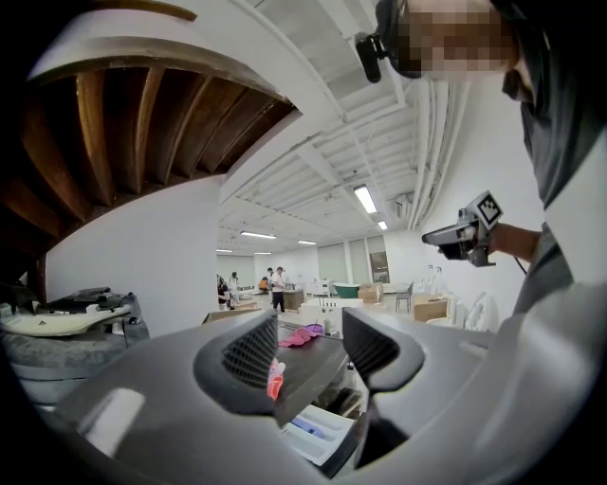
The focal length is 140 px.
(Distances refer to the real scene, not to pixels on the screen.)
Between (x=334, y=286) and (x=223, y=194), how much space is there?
453.3 cm

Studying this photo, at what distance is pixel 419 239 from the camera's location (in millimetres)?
4029

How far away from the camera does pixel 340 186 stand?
1957 mm

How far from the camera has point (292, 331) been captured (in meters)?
0.812

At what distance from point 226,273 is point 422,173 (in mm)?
5613

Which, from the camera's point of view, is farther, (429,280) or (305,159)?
(429,280)

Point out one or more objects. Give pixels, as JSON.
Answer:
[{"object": "drawer", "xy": [318, 431]}]

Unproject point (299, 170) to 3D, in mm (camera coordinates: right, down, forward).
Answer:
(-114, -1011, 1871)

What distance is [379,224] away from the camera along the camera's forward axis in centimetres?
398.7

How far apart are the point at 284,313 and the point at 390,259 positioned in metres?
3.861

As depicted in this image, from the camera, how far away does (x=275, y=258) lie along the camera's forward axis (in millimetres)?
5423

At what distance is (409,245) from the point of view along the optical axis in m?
4.158

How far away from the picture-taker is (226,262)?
181.68 inches

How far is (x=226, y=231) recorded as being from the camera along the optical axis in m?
3.873

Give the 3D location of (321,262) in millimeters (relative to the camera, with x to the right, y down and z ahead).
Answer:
(500, 755, 5210)

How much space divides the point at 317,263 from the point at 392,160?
3.945 meters

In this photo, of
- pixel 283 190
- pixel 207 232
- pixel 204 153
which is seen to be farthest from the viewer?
pixel 283 190

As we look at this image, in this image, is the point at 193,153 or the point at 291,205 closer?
the point at 193,153
